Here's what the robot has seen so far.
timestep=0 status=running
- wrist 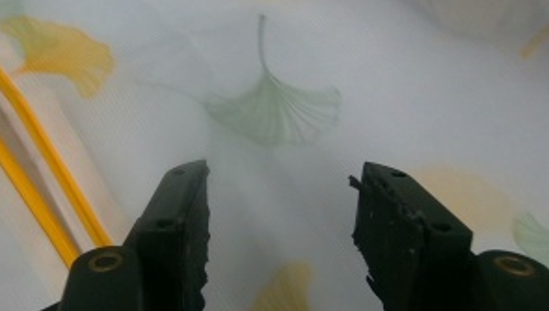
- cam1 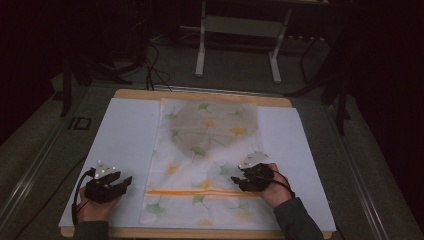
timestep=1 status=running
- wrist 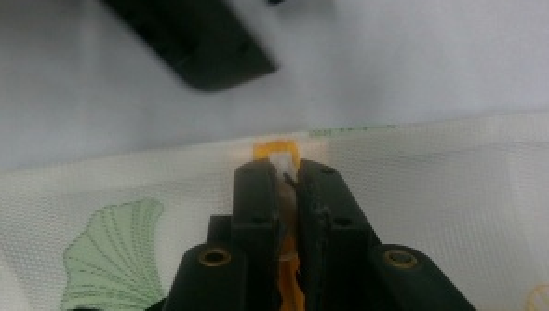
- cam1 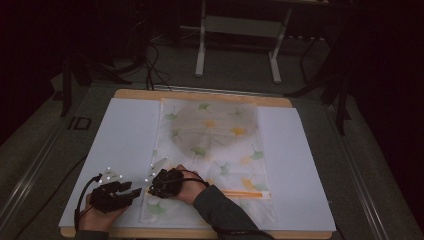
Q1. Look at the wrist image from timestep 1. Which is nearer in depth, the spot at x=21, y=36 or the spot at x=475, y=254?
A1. The spot at x=475, y=254

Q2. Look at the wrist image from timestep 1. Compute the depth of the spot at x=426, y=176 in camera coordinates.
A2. 128 millimetres

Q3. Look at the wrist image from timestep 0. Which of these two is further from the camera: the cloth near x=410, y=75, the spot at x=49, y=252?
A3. The cloth near x=410, y=75

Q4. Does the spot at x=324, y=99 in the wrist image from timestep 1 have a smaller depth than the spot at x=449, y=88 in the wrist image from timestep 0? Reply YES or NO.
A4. YES

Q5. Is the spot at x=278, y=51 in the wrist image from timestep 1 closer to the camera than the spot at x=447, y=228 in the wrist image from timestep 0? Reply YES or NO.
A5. NO

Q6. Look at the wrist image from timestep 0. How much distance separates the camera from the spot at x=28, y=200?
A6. 137 millimetres

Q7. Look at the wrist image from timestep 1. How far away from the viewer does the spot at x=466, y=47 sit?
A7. 148 millimetres

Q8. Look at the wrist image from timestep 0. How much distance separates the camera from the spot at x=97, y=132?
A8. 152 millimetres

